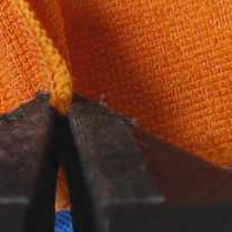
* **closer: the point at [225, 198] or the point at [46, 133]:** The point at [225, 198]
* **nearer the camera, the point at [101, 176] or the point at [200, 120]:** The point at [101, 176]
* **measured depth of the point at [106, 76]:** 7 in
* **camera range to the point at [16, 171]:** 4 in
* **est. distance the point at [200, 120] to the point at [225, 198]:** 3 in
